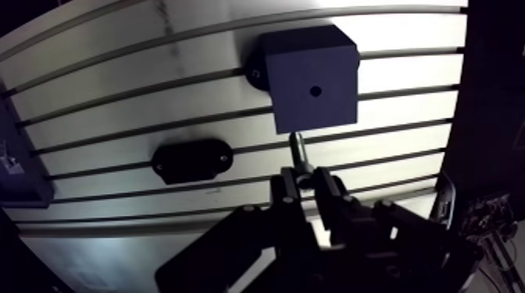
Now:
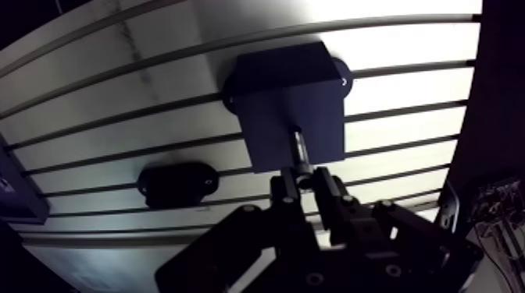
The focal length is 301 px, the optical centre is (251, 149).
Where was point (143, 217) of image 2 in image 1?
[152, 200]
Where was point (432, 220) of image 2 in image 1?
[430, 208]
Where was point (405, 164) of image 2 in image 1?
[404, 146]
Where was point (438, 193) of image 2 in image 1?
[435, 179]
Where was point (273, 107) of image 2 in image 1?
[298, 67]
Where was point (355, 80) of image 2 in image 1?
[361, 61]
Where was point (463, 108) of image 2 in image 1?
[455, 93]
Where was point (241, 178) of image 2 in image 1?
[254, 156]
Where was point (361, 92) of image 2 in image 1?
[366, 72]
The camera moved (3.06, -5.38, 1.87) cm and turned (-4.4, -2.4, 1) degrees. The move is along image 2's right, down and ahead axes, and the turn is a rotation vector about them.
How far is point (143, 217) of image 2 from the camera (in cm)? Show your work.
Match in image 1: (152, 200)
Lens distortion: too large to triangulate
Depth by eye ≈ 40.7 cm
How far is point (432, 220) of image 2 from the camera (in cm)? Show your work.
Match in image 1: (430, 208)
Lens distortion: too large to triangulate
Depth by eye ≈ 39.1 cm
